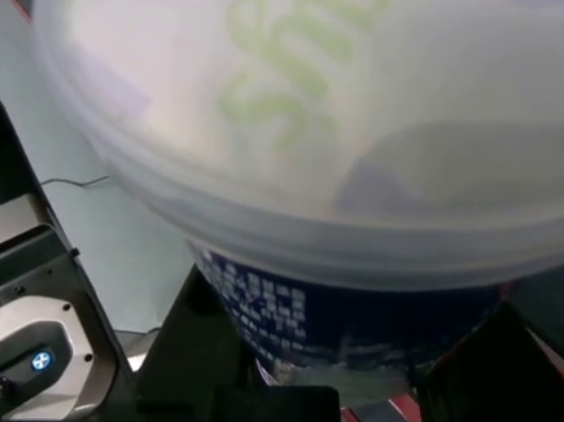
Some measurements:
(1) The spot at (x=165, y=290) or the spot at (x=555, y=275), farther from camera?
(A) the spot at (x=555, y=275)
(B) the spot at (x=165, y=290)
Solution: (B) the spot at (x=165, y=290)
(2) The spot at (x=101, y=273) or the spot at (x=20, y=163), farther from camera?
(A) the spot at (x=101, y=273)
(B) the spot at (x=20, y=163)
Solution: (A) the spot at (x=101, y=273)
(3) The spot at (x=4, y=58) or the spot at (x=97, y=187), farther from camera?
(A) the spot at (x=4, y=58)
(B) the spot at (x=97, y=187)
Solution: (A) the spot at (x=4, y=58)
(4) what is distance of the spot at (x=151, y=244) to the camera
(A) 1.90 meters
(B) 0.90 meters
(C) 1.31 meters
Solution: (C) 1.31 meters
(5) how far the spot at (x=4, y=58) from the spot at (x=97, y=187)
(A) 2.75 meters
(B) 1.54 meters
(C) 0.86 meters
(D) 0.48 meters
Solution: (C) 0.86 meters
